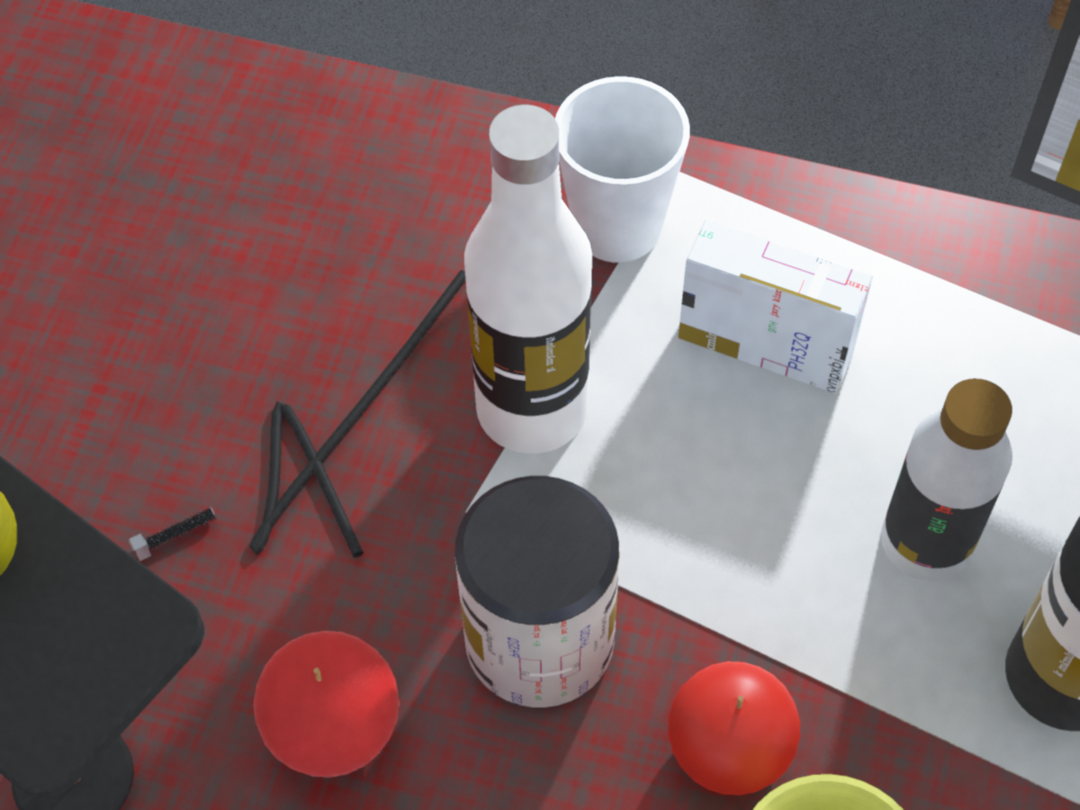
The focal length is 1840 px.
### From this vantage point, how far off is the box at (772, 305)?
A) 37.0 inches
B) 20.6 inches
A

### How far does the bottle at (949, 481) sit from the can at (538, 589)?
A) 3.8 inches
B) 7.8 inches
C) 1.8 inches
B

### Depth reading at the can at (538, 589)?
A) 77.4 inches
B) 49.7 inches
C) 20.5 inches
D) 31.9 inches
D

